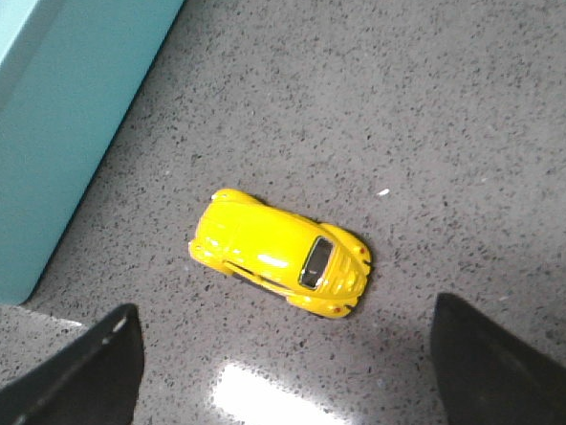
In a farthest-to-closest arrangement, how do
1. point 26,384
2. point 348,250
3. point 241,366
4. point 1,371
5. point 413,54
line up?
1. point 1,371
2. point 413,54
3. point 241,366
4. point 348,250
5. point 26,384

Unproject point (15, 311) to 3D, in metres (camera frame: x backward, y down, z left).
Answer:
(-0.326, 0.068, 0.183)

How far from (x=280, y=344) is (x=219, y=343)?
0.04m

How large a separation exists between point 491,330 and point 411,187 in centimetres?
17.6

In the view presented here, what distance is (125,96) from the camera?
0.34 m

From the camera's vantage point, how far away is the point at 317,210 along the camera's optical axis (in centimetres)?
27.7

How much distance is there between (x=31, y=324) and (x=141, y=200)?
0.361 feet

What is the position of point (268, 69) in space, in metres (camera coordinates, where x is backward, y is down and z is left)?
(-0.324, -0.099, 0.010)

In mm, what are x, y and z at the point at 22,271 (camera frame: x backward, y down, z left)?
(-304, 37, 166)

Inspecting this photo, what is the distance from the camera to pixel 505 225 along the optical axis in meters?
0.24

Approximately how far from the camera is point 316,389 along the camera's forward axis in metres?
0.24

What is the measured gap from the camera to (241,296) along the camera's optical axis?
0.28 m

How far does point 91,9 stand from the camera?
29.0 cm

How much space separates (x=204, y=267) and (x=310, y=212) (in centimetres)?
7.4

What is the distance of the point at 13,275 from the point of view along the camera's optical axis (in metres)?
0.30

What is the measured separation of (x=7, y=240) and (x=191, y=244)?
11.3 cm

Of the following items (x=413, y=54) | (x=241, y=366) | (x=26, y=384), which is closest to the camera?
(x=26, y=384)

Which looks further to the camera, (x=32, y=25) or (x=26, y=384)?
(x=32, y=25)

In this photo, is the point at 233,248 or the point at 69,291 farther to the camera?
the point at 69,291

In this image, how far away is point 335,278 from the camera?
0.769ft

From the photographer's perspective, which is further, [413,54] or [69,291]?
[69,291]

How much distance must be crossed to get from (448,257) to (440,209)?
2.7 cm

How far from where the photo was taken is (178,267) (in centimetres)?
29.6
